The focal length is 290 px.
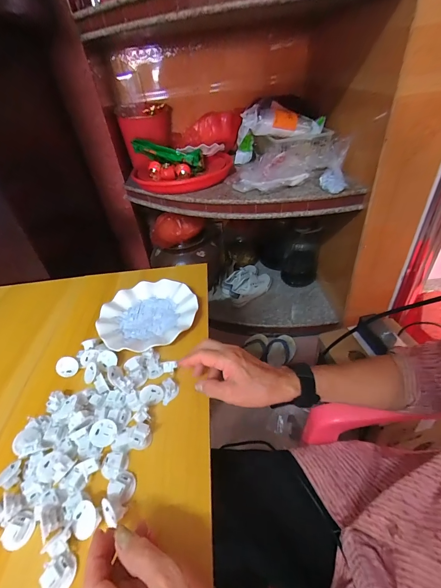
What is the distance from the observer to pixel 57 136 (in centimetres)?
122.0

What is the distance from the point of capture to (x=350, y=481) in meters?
0.412

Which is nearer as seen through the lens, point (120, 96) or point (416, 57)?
point (416, 57)

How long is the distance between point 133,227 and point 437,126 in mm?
1054

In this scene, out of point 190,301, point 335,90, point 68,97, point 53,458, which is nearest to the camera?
point 53,458

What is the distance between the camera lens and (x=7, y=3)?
29.72 inches

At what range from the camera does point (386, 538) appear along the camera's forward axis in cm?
30.5

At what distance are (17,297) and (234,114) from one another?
0.895 m

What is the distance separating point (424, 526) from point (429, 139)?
2.729 feet

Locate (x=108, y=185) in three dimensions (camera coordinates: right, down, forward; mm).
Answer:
(-459, -444, 1189)

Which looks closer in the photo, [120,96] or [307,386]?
[307,386]

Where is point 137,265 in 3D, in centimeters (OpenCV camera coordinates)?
(-38.6, -13.4, 134.5)

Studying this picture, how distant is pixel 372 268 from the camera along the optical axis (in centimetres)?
108.2

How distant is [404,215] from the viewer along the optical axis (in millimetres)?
937

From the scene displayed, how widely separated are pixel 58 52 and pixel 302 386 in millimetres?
1184

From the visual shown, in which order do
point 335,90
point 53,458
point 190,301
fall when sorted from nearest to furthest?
point 53,458, point 190,301, point 335,90

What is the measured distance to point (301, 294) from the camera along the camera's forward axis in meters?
1.305

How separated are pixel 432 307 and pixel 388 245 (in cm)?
26.2

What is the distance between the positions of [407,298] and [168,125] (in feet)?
3.647

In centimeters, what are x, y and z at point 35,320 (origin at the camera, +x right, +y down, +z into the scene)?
(-41.7, 6.0, 65.6)

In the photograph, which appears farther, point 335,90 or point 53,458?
point 335,90

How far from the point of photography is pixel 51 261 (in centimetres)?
130.7

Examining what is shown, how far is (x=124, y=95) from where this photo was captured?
1.170 m
